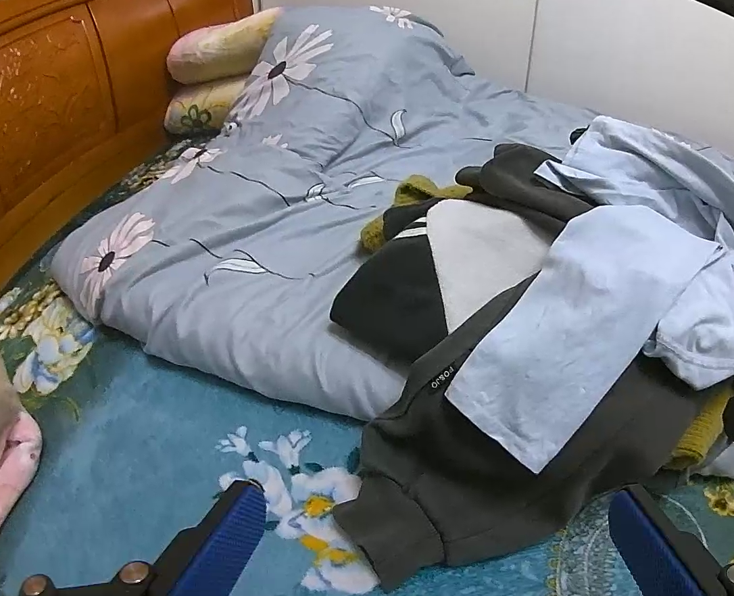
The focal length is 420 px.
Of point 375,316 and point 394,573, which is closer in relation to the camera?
point 394,573

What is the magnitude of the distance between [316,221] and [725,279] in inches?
17.87

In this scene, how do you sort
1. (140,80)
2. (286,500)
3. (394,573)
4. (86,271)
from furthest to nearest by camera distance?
1. (140,80)
2. (86,271)
3. (286,500)
4. (394,573)

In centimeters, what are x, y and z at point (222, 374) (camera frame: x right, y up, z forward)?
(-14.2, -7.0, 38.2)

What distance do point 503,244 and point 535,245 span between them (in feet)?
0.086

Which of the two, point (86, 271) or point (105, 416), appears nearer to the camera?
point (105, 416)

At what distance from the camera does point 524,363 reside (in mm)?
247

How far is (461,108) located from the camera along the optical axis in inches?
37.25

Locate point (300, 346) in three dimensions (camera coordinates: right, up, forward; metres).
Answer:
(-0.060, -0.042, 0.365)

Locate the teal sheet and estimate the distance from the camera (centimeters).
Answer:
(169, 427), 36.5 centimeters

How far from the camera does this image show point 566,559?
0.234m

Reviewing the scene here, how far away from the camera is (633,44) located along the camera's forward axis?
101.9cm

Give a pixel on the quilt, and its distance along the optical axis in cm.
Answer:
[265, 238], 48.9 cm

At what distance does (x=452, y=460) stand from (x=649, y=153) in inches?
13.14

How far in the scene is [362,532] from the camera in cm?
26.1

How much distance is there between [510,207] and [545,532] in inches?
10.46

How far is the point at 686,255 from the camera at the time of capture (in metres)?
0.245

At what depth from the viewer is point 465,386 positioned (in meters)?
0.257

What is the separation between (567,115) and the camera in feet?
3.088
